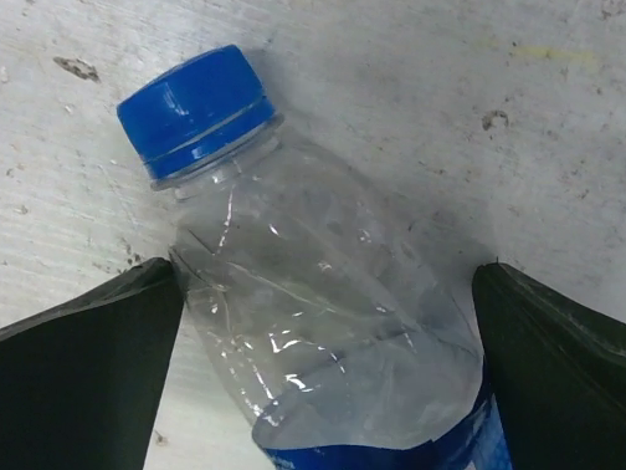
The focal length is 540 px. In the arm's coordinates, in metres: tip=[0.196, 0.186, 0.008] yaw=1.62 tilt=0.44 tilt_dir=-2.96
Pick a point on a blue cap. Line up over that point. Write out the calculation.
Blue cap: pixel (204, 105)
Going straight down, the gripper lands at: (326, 269)
Offset right in the picture ≈ -0.024 m
Offset up in the picture ≈ 0.051 m
Picture right, in the arm's axes = (cos(yaw), sin(yaw)) = (cos(1.62), sin(1.62)) = (-0.049, 0.999)
Picture up, in the arm's axes = (-sin(yaw), cos(yaw)) = (-0.999, -0.049)
Move = offset right × picture right + offset up × picture up = -0.024 × (-0.049, 0.999) + 0.051 × (-0.999, -0.049) = (-0.050, -0.026) m
New position = tip + move = (0.196, 0.186) + (-0.050, -0.026) = (0.146, 0.160) m
Distance to move = √((-0.050)² + (-0.026)²) = 0.056 m
Lined up before moving (within 0.02 m)? 0.056 ≥ 0.02, so no
